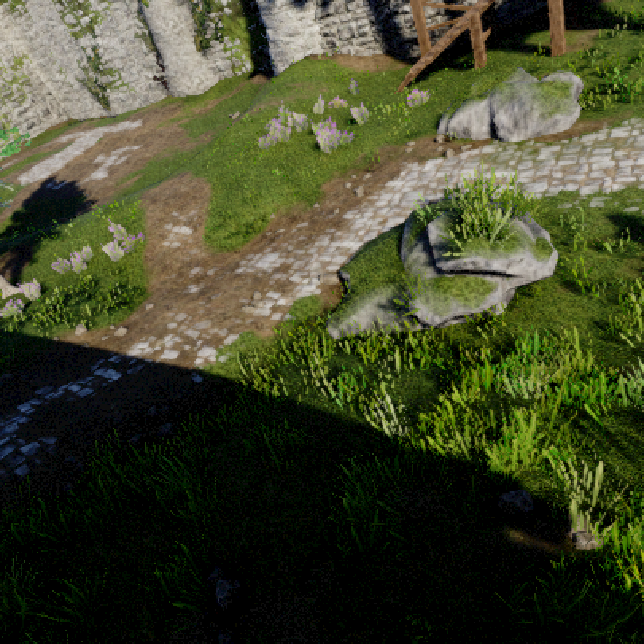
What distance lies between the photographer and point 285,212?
48.4 ft

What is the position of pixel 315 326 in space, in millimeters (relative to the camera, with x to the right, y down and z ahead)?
(-179, 82, 10224)

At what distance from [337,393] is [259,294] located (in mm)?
4621

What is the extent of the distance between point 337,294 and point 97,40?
32.0 metres

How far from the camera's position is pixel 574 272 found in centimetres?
897

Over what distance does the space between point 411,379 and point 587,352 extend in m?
2.29

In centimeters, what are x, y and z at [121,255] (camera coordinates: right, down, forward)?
(-627, -209, 1511)

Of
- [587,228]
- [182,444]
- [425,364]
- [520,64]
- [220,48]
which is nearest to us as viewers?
[182,444]

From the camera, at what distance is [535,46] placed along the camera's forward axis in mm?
16737

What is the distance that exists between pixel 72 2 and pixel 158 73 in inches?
285

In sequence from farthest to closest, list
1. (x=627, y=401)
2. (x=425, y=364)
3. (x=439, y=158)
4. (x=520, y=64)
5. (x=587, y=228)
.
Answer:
(x=520, y=64) > (x=439, y=158) > (x=587, y=228) > (x=425, y=364) > (x=627, y=401)

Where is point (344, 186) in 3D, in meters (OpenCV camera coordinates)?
(0.58, -3.96, 14.88)

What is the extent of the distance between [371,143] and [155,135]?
15.9 m

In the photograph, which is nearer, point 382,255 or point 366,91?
point 382,255

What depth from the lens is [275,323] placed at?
35.3ft

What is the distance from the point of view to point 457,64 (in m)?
18.6

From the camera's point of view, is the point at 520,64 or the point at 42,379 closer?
the point at 42,379

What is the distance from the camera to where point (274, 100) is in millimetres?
20061

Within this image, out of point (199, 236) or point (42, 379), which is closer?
point (42, 379)

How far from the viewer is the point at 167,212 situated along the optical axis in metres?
16.0

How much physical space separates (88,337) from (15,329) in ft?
7.41

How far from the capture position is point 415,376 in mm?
7946

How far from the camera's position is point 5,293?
1503cm
